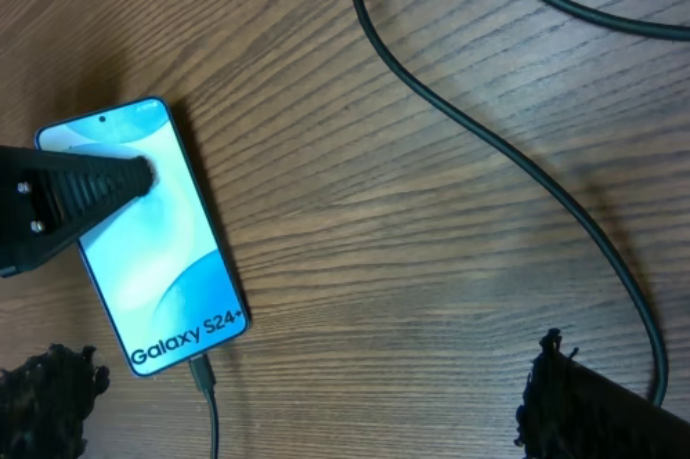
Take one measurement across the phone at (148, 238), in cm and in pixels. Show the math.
Real span ≈ 15.9 cm
Opposite edges: (96, 112), (196, 354)
Apparent span = √((196 - 96)² + (354 - 112)²) = 262 px
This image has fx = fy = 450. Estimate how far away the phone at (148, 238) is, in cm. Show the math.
Depth = focal length · real span / apparent span = 450 · 15.9 / 262 = 27.3 cm
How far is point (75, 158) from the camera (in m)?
0.243
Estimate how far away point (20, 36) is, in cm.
35.7
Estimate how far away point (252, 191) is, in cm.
27.5
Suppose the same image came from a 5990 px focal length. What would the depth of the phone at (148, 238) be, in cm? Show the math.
Depth = focal length · real span / apparent span = 5990 · 15.9 / 262 = 363.5 cm
